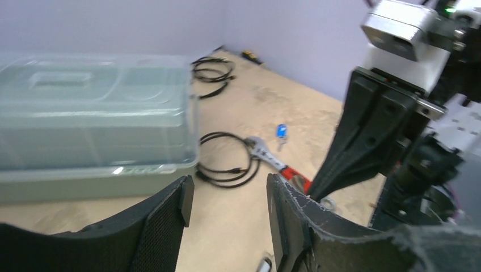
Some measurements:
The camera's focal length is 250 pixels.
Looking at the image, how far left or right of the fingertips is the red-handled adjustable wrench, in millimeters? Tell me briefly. 49 mm right or so.
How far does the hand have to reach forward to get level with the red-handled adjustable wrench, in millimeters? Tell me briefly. Looks like 282 mm.
